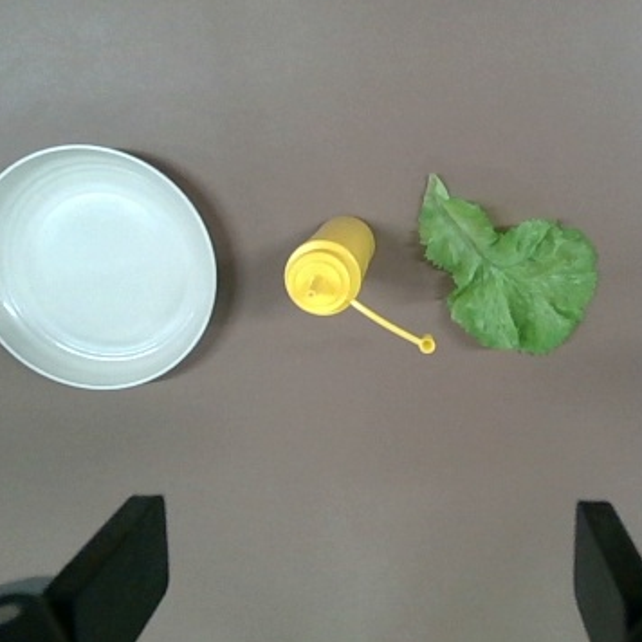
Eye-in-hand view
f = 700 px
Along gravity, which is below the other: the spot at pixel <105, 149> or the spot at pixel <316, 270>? It's the spot at pixel <105, 149>.
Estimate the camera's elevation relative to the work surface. The camera is at 22.0 in.
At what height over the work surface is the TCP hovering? The drop is 16.2 in.
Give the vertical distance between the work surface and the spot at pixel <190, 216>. It's 0.7 in up.
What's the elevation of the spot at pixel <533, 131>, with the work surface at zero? Its height is 0.0 in.
